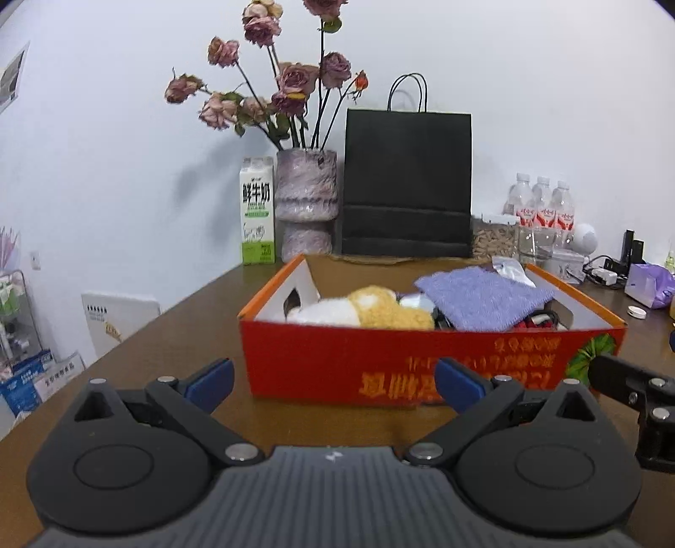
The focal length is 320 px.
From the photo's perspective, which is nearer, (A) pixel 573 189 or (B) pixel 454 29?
(B) pixel 454 29

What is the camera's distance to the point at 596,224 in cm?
61.9

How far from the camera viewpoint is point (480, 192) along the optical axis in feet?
2.157

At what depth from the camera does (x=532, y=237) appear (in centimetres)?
56.9

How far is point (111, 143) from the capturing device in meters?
0.738

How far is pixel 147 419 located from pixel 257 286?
1.475 feet

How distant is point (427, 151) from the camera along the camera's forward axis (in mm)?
552

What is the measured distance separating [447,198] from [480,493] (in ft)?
1.942

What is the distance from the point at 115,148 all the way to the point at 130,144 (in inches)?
2.95

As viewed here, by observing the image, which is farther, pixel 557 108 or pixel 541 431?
pixel 557 108

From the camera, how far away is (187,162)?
73.1 centimetres

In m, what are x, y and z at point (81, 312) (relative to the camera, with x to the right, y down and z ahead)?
(-0.997, 0.121, 0.940)

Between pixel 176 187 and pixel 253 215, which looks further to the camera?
pixel 176 187

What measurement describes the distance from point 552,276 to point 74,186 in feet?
4.364

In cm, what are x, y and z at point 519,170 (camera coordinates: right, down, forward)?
(44.1, -26.5, 62.5)

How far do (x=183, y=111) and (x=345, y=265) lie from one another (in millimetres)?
667

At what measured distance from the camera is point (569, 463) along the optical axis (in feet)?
0.142

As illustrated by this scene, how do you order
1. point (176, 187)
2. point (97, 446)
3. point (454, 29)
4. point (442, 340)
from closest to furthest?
point (97, 446) → point (442, 340) → point (454, 29) → point (176, 187)

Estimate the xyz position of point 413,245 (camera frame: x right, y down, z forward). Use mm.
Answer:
(153, -71, 601)

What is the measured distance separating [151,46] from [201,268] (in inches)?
28.92

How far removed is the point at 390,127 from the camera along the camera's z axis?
555mm

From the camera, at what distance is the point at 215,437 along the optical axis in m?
0.063

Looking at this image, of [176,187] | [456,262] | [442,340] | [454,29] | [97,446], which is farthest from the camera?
[176,187]
